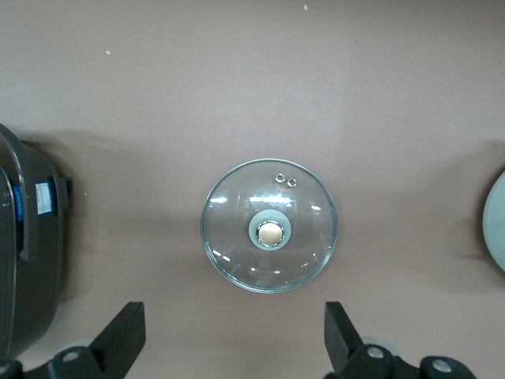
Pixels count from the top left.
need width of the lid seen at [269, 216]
Probably around 23.9 cm.
